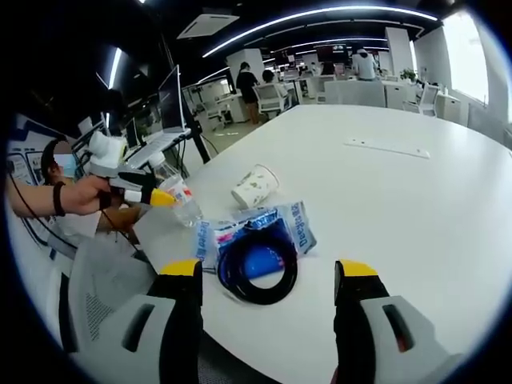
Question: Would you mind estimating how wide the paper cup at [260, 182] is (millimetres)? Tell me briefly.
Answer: 59 millimeters or so.

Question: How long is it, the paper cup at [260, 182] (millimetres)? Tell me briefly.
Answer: Maybe 86 millimeters.

